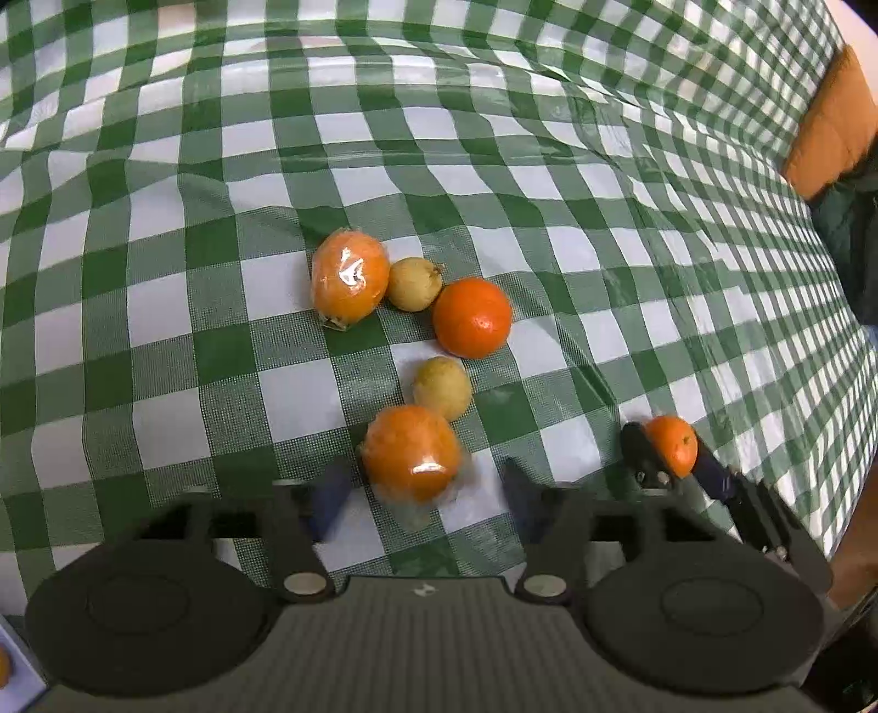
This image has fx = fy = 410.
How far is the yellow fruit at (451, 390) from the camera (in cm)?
17.7
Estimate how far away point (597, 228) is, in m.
0.26
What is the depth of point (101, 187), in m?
0.16
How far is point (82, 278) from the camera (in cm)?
14.8
